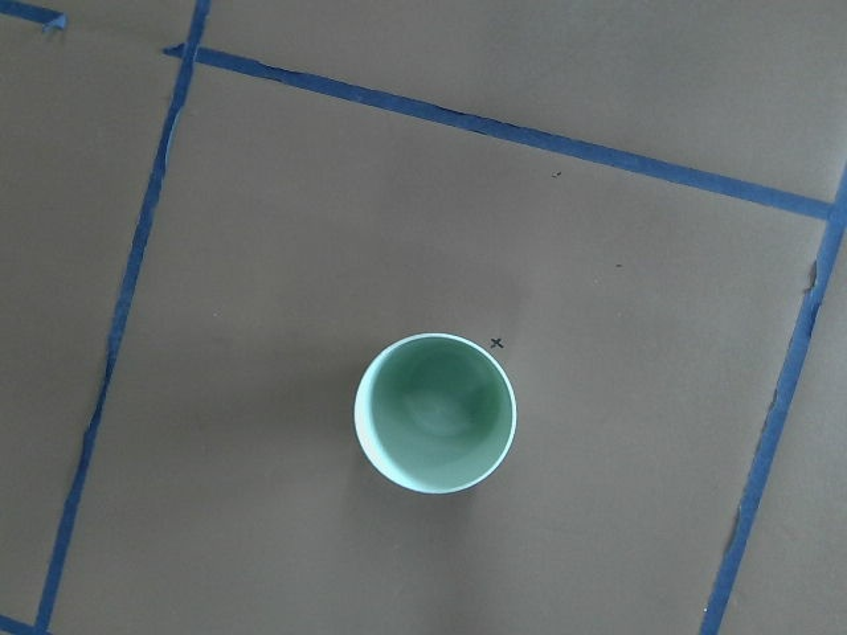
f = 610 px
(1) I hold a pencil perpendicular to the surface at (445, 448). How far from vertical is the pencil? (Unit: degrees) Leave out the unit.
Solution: 82
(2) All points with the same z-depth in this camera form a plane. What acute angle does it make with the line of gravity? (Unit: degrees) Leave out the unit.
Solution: 83
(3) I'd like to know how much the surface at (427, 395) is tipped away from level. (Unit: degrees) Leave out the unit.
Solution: 2
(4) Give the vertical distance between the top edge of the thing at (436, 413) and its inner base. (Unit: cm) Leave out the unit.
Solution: 8
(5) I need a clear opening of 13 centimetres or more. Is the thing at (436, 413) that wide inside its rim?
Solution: No.
